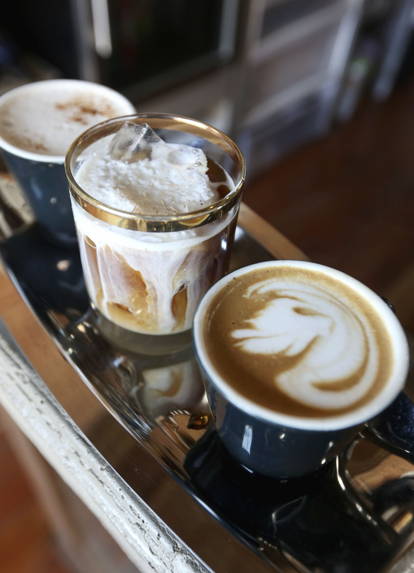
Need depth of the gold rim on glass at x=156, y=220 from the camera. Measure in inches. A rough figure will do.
~11 inches.
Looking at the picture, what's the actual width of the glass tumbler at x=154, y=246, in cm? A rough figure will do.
~7 centimetres.
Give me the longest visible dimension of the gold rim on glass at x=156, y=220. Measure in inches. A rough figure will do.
~3 inches.
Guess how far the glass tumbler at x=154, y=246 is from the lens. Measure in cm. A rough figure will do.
~29 centimetres.
